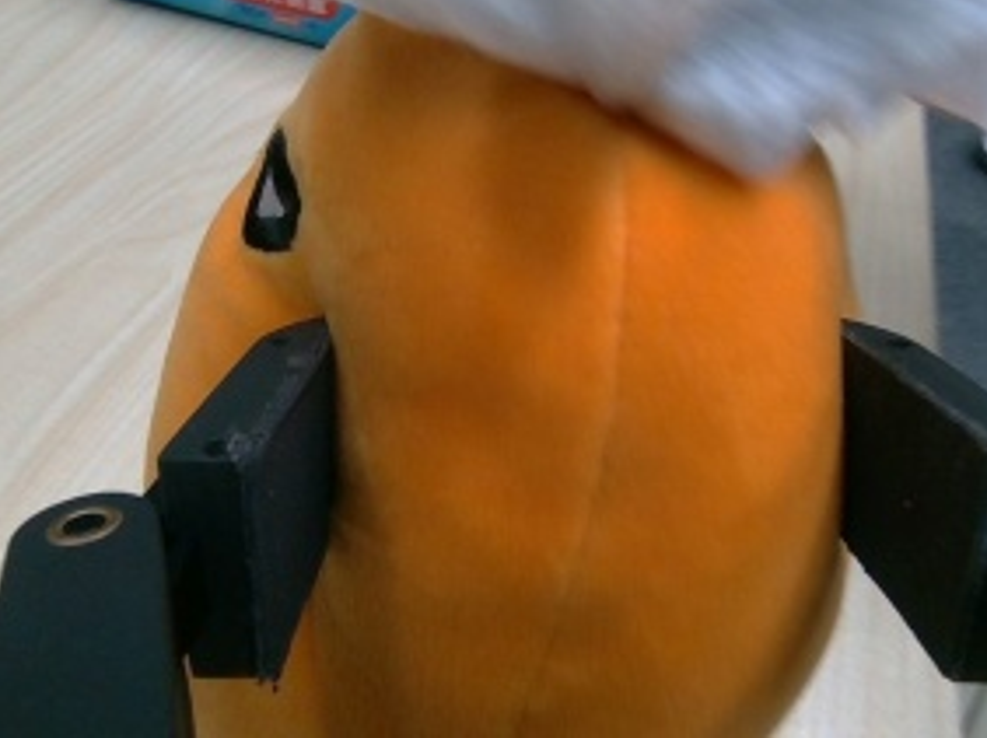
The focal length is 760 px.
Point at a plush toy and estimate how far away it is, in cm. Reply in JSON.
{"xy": [568, 278], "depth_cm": 7.2}
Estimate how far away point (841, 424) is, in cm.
8.7
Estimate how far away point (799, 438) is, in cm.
7.7
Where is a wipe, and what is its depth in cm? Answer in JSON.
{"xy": [750, 19], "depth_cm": 8.1}
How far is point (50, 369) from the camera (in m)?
0.207
